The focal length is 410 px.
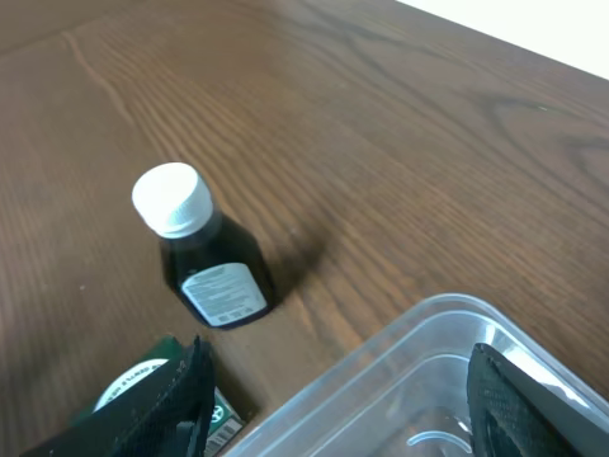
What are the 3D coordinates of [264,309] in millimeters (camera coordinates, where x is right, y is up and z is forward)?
(-24, -49, 256)

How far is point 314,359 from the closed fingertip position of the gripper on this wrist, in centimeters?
15.2

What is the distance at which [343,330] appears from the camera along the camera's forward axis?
24.8cm

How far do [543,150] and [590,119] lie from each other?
0.06 meters

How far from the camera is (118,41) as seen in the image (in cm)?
55.4

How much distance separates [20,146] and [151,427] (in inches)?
18.10

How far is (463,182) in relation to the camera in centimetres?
30.4

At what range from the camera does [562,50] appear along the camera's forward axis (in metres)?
0.37

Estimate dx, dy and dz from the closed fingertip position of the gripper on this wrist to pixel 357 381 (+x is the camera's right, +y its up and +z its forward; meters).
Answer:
(0.009, -0.016, 0.041)

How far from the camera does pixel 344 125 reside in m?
0.37

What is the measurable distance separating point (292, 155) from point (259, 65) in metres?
0.16

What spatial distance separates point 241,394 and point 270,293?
59mm

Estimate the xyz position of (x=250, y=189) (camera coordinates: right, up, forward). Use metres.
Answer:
(-0.043, 0.031, 0.337)

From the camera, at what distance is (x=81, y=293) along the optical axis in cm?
30.1

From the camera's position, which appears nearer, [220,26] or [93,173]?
[93,173]

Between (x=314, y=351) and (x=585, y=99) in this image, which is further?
(x=585, y=99)

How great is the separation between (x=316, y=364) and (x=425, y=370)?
0.10m

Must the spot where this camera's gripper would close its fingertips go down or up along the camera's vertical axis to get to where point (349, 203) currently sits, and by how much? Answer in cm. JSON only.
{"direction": "up", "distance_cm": 5.3}

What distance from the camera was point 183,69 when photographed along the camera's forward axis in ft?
1.58

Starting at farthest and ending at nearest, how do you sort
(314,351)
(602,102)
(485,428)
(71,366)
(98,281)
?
(602,102), (98,281), (71,366), (314,351), (485,428)

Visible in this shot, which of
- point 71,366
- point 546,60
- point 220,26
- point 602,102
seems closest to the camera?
point 71,366

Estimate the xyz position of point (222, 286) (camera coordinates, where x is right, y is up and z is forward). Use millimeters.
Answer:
(-43, -31, 224)

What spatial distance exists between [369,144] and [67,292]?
0.26m

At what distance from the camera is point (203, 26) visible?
54.6 cm

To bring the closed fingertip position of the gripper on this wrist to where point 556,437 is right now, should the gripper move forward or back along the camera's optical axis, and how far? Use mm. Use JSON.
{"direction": "back", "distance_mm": 39}

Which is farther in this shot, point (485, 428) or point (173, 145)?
point (173, 145)

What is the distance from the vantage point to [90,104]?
46.3cm
